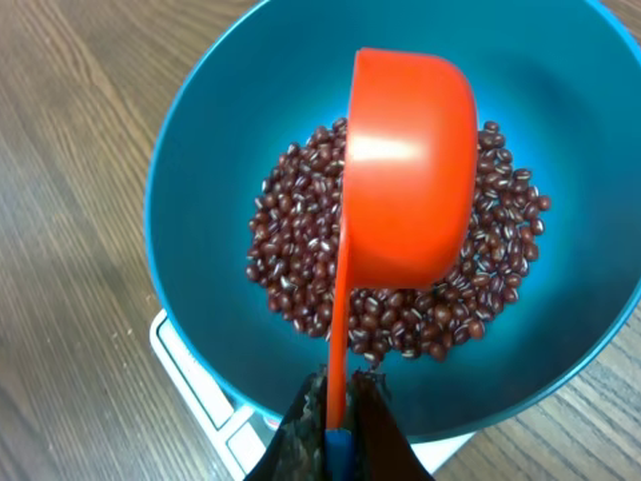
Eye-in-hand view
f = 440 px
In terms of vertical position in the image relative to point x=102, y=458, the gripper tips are further up.
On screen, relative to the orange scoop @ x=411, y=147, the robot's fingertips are lower.
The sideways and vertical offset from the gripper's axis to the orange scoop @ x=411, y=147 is 1.4 cm right and 5.0 cm up.
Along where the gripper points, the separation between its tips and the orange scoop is 2.4 cm.
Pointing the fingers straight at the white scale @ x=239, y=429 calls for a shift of 5.5 cm left and 10.3 cm down.
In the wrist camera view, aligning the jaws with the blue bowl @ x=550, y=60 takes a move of 7.1 cm right and 6.5 cm up.
